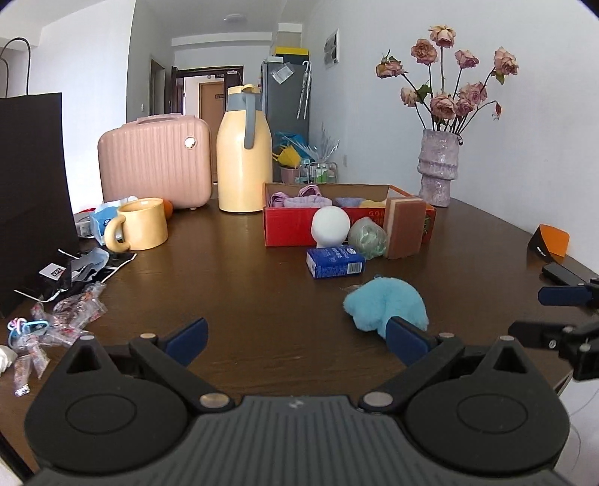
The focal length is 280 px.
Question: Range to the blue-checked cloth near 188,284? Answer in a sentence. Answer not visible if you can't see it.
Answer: not visible

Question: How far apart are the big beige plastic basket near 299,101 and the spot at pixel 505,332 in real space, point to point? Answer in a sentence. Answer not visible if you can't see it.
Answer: not visible

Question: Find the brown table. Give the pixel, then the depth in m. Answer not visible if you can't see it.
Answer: 243,269, 0.40 m

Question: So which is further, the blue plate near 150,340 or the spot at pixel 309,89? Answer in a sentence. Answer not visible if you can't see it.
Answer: not visible

